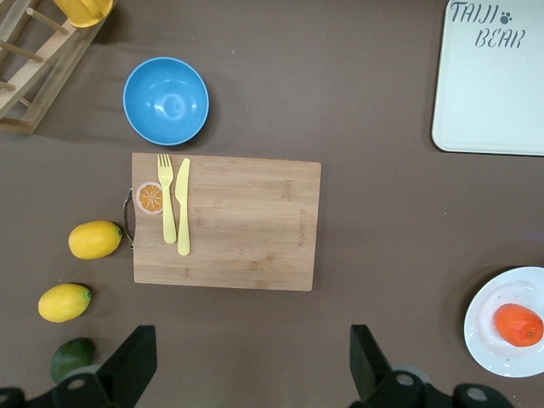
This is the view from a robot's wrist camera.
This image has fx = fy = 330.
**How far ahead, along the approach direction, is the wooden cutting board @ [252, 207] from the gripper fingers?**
427 mm.

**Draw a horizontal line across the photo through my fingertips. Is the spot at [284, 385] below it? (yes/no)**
Yes.

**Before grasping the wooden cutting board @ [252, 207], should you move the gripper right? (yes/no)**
No.

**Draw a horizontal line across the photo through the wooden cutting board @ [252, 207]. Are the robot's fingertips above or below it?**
Below.

